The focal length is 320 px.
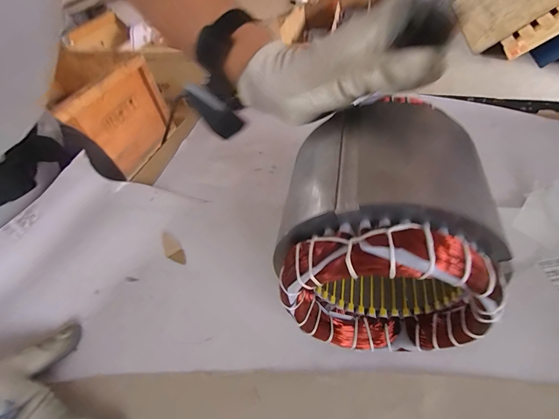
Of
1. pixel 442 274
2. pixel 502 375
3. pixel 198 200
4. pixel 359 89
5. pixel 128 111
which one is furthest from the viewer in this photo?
pixel 128 111

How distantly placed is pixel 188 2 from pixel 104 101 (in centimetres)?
116.8

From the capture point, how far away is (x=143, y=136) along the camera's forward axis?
1539 millimetres

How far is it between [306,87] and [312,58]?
0.022m

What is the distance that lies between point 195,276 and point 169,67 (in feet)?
6.914

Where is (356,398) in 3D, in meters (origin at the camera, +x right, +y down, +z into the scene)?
(0.059, 0.144, 0.238)

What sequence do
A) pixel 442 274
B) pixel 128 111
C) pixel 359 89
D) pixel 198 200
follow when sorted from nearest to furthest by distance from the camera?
1. pixel 442 274
2. pixel 359 89
3. pixel 198 200
4. pixel 128 111

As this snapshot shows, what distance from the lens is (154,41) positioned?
1.964 metres

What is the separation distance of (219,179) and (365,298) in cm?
25.8

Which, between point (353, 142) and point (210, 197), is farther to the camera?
point (210, 197)

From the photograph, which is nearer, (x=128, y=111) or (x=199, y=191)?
(x=199, y=191)

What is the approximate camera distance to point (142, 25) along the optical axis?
6.259 feet

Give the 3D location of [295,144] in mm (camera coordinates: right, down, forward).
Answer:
(23, -92, 451)

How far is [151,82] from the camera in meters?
1.506

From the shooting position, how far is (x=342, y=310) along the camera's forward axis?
259 millimetres

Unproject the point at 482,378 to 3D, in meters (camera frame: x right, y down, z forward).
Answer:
(0.154, 0.128, 0.229)

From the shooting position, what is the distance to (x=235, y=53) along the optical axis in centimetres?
25.9

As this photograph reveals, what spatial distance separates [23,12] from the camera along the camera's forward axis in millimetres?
229

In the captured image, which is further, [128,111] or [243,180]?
[128,111]

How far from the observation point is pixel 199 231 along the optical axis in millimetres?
380

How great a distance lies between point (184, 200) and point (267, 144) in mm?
144

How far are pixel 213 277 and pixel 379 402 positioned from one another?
0.626ft

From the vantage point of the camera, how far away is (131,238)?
1.250ft
